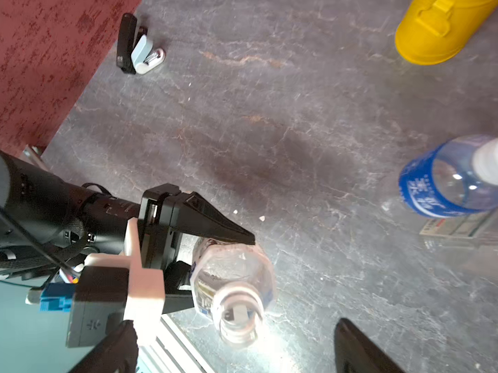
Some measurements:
Query: Which side edge of the image, left or right, would the blue-labelled bottle at [460, 180] reach first if pushed sideways along the shortest route out?
[A] left [B] right
Result: [B] right
Query: From which side should air be blown at the blue-labelled bottle at [460, 180] to move it away from the photo's middle, right or left?
[A] left [B] right
Result: [A] left
